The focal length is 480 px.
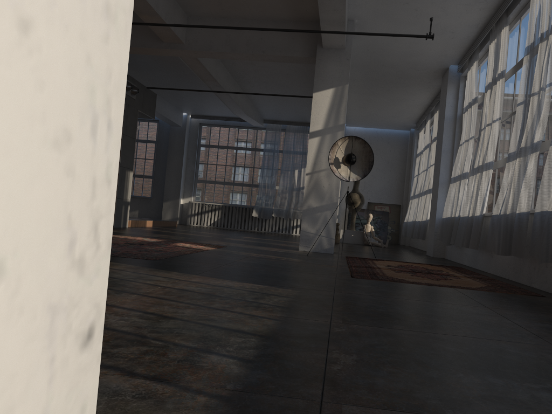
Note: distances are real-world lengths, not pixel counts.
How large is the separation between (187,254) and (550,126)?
14.5ft

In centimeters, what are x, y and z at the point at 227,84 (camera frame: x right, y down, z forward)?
(-169, -324, 1162)

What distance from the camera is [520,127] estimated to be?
19.8 feet

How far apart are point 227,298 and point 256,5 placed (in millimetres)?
6399

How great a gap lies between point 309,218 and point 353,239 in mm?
5551

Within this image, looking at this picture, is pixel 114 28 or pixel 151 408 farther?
pixel 151 408

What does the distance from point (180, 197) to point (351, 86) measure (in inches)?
316

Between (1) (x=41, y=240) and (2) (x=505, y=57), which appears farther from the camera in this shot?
(2) (x=505, y=57)

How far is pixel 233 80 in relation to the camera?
40.0ft

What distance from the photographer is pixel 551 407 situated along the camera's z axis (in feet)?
4.80

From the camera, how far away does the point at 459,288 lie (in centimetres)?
448

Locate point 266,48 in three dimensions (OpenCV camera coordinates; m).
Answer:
(-0.53, -2.97, 8.38)

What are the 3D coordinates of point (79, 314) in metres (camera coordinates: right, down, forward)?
(-0.16, 0.07, 0.35)

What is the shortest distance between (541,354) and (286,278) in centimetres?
225

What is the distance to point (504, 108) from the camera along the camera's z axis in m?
7.18

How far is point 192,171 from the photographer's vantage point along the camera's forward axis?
1746 cm

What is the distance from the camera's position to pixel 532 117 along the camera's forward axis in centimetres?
557

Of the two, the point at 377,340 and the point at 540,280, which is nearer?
the point at 377,340

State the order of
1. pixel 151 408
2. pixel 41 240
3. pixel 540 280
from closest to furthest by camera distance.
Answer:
pixel 41 240
pixel 151 408
pixel 540 280

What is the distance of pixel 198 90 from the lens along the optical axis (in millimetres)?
11207

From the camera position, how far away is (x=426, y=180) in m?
12.5

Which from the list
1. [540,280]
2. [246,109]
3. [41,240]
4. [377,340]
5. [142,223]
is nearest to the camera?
[41,240]

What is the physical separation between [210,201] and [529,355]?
1585 centimetres
